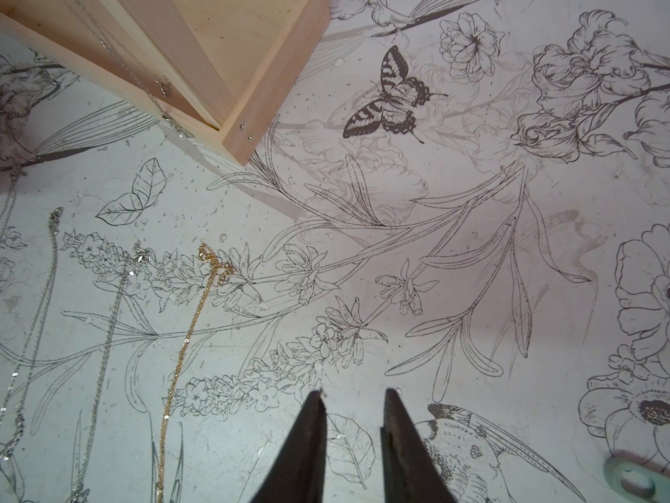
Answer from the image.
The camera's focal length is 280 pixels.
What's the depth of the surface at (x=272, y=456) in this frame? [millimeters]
Looks like 204mm.
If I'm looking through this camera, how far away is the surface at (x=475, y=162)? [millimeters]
It's roughly 221mm from the lens.
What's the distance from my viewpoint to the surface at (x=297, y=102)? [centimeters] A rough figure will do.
Its depth is about 25cm.
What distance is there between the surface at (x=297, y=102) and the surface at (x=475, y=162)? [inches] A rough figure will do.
6in
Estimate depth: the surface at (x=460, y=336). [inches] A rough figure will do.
About 8in from the camera.
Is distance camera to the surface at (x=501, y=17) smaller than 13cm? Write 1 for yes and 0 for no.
0
